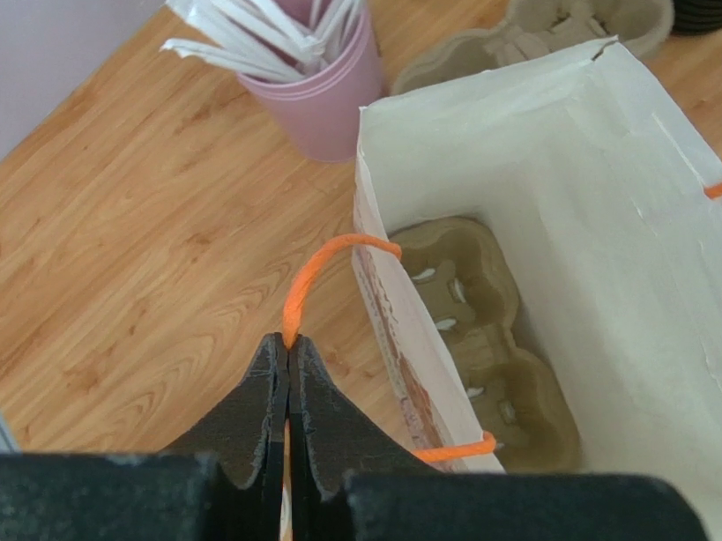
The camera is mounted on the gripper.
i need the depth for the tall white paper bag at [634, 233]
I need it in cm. Approx. 29.5 centimetres
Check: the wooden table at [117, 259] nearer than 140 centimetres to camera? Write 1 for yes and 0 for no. 1
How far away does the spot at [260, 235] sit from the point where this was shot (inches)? Approx. 21.6 inches
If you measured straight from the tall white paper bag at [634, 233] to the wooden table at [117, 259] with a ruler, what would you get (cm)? Approx. 47.3 centimetres
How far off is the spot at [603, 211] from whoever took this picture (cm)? Approx. 30.7 centimetres
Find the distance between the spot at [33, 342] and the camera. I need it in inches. Approx. 22.6 inches
